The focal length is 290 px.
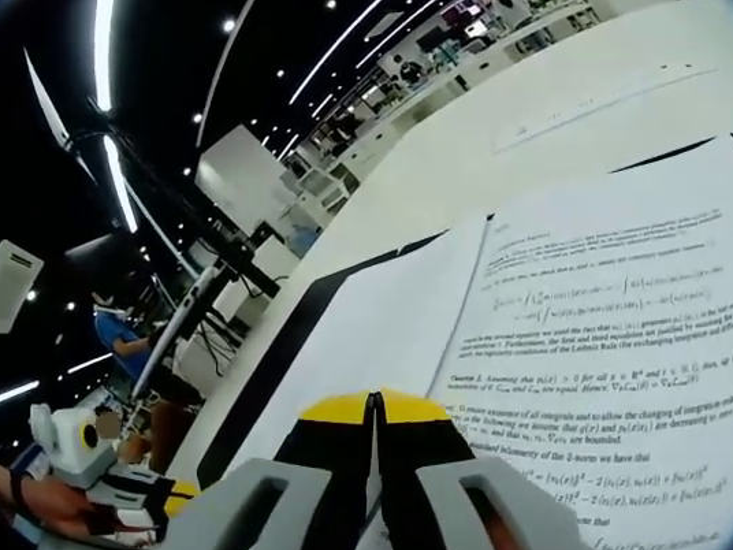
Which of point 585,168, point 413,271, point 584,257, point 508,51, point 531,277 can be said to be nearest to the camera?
point 584,257

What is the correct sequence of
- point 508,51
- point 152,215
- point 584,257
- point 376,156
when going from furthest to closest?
point 376,156, point 508,51, point 152,215, point 584,257

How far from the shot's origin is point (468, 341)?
0.439 ft

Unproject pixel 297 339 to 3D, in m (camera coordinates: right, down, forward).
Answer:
(-0.079, 0.074, 0.319)

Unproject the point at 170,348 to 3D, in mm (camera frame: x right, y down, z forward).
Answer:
(-322, 122, 385)

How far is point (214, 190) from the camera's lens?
421.5 cm

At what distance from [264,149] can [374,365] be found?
4.98 metres

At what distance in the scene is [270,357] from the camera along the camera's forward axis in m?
0.34

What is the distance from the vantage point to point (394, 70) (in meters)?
4.66

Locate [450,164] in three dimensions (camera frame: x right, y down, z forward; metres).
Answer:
(0.114, -0.149, 0.360)

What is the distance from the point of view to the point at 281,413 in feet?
0.73

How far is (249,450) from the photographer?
0.694 ft

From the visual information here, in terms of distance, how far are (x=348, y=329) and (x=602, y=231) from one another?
0.664 ft

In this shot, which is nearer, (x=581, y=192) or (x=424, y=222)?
(x=581, y=192)

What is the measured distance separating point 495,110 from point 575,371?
468 millimetres

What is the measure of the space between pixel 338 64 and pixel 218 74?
2.92m

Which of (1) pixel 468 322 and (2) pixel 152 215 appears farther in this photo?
(2) pixel 152 215

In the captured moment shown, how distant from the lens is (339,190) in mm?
3093

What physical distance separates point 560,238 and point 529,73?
55.5 cm

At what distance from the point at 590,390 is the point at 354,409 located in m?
0.08

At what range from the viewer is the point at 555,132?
0.692 ft

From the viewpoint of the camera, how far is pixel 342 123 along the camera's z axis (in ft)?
15.08

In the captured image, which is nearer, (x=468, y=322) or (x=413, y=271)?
(x=468, y=322)
